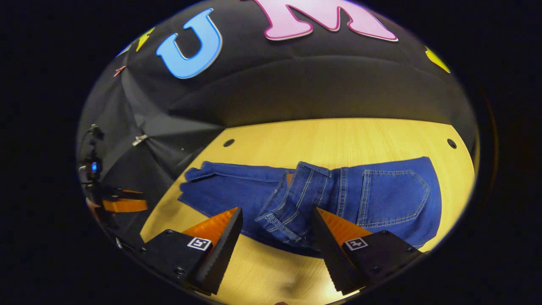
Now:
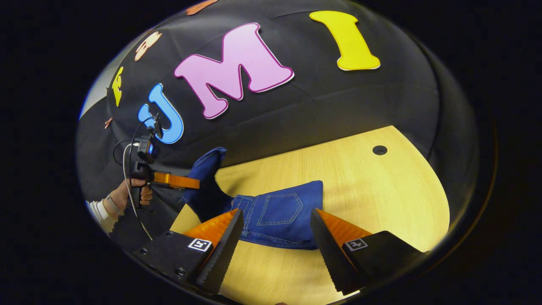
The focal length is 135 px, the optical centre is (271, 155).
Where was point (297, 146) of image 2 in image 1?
[375, 113]
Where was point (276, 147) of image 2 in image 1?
[352, 106]
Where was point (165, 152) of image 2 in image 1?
[176, 94]
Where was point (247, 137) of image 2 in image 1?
[319, 80]
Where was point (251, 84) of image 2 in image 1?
[352, 24]
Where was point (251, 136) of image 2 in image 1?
[327, 79]
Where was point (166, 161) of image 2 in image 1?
[173, 108]
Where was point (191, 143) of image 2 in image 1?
[220, 77]
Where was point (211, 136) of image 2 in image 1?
[261, 67]
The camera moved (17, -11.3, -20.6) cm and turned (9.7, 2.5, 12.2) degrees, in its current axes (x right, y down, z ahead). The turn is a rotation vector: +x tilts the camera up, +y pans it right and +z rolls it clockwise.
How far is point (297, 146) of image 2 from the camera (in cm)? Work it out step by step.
Match in image 1: (375, 113)
Lens distortion: too large to triangulate
Depth: about 55.7 cm
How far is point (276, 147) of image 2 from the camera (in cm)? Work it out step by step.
Match in image 1: (352, 106)
Lens distortion: too large to triangulate
Depth: about 57.1 cm
